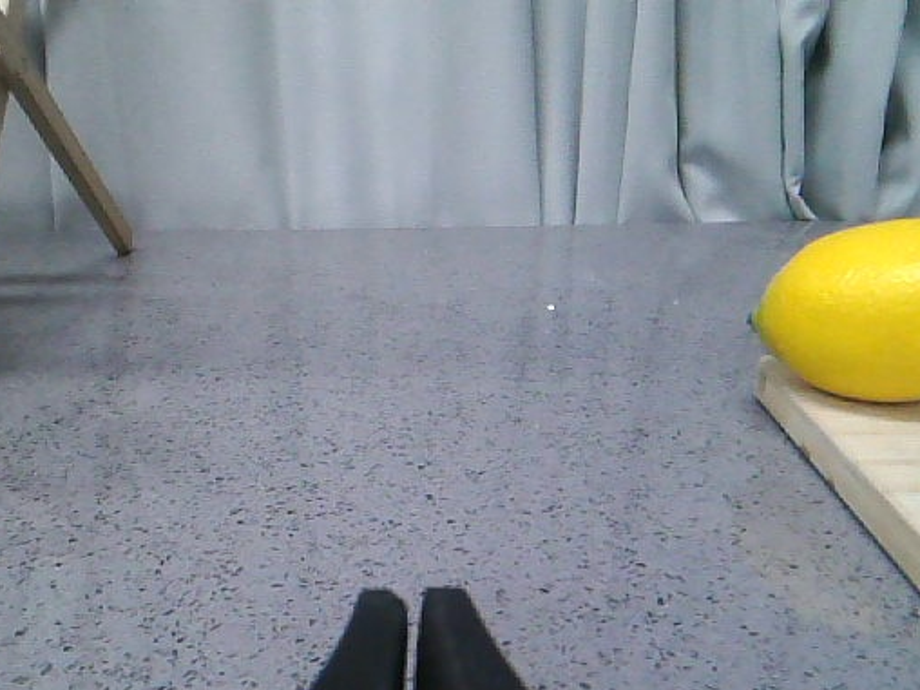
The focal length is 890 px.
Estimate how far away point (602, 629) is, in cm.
24.9
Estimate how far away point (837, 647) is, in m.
0.241
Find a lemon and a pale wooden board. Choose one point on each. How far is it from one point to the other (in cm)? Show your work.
Lemon: pixel (877, 312), depth ≈ 30.7 cm
Pale wooden board: pixel (910, 466), depth ≈ 29.3 cm
Gap in the image plane ≈ 5.1 cm
Depth gap = 30.7 - 29.3 = 1.4 cm
Straight-line distance = √(gap in the image plane² + depth gap²) = √(5.1² + 1.4²) = 5.3 cm
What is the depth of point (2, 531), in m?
0.301
